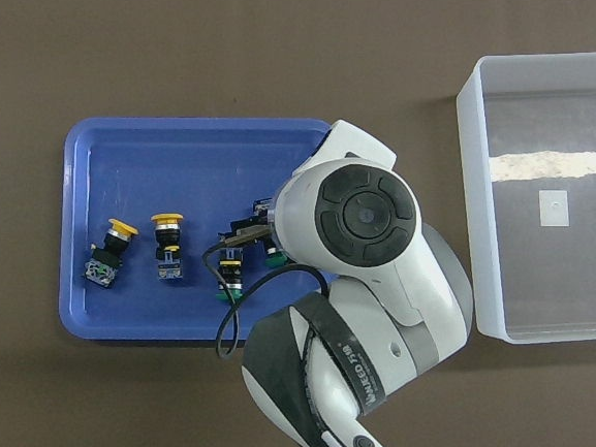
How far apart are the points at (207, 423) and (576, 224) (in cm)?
52.2
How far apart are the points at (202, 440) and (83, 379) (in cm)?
16.2
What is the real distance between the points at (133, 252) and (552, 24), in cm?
61.8
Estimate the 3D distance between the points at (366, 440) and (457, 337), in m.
0.114
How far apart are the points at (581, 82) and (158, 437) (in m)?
0.689
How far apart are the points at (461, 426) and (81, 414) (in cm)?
45.8
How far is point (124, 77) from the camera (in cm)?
90.2
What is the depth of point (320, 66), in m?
0.914
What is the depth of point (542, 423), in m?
0.854
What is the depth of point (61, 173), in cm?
88.0
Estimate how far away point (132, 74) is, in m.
0.904
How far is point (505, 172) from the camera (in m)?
0.890
